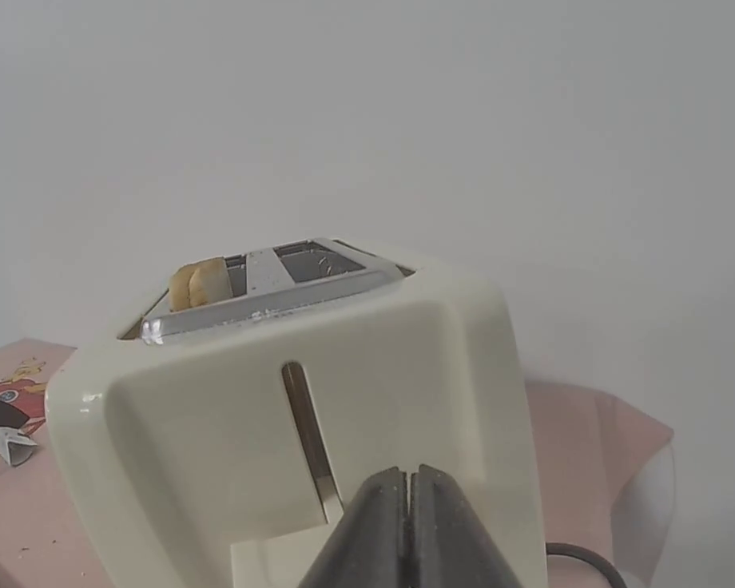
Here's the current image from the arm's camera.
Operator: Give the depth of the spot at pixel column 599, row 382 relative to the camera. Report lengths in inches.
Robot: 12.4 inches
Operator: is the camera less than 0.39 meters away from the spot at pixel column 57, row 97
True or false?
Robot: false
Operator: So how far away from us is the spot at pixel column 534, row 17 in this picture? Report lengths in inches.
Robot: 10.0 inches
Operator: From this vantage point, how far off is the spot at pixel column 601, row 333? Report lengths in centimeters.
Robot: 30.3 centimeters
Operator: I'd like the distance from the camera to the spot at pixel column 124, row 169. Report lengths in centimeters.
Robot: 51.2 centimeters
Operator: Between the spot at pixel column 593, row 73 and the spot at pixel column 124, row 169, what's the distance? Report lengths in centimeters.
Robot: 56.1 centimeters
